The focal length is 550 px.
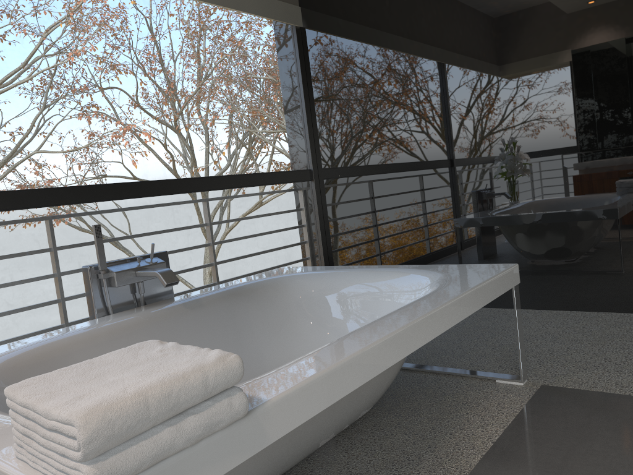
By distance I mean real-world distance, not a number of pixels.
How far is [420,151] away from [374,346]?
2597mm

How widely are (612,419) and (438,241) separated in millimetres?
1994

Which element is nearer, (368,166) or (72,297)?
(368,166)

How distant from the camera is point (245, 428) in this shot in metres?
1.04

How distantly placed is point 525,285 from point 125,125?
14378 millimetres

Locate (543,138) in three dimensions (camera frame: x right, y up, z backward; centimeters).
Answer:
(136, 56, -329)

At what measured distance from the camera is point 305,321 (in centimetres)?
266

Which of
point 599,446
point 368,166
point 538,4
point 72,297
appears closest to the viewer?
point 599,446

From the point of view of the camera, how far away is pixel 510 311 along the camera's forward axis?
3487 millimetres

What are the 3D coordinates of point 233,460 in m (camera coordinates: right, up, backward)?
(-0.15, -0.42, -1.01)

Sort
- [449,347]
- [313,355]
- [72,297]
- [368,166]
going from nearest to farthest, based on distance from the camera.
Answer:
[313,355] < [449,347] < [368,166] < [72,297]

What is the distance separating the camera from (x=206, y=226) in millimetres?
6649

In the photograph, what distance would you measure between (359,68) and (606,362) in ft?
8.38

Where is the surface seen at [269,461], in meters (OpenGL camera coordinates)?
(-0.13, -0.63, -1.50)

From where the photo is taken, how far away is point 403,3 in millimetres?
3721

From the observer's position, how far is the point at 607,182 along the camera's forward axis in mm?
3109

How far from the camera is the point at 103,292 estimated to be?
230cm

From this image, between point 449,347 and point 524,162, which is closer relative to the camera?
point 449,347

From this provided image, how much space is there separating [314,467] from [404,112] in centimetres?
265

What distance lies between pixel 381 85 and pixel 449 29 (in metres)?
0.59

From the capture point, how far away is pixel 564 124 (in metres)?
3.21

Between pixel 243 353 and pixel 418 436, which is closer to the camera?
pixel 418 436

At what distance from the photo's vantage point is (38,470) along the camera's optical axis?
913 mm
